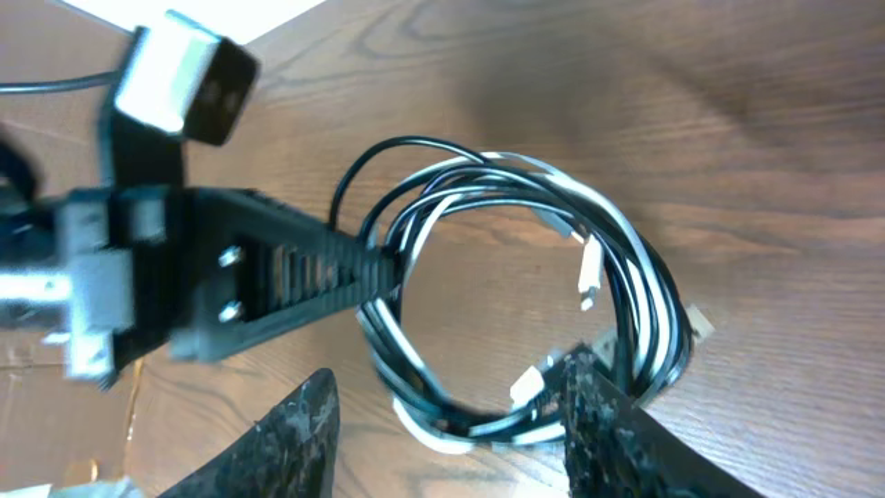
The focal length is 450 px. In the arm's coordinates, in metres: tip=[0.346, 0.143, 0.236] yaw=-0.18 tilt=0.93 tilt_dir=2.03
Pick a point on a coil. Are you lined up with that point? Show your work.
Coil: at (526, 305)
Where the gripper would land if lowered straight down: (686, 386)
Offset right in the image ~ -0.107 m
Offset up in the image ~ 0.060 m
Image right, in the arm's axes = (cos(yaw), sin(yaw)) = (cos(-0.18), sin(-0.18)) = (0.984, -0.179)
Image up, in the arm's axes = (-sin(yaw), cos(yaw)) = (0.179, 0.984)
Move = offset right * image right + offset up * image up = -0.107 * (0.984, -0.179) + 0.060 * (0.179, 0.984) = (-0.095, 0.078) m
New position = tip + move = (0.346, 0.143) + (-0.095, 0.078) = (0.251, 0.221) m
Length of the move = sqrt((-0.095)**2 + 0.078**2) = 0.123 m
Lined up (within 0.02 m)? 0.123 >= 0.02, so no
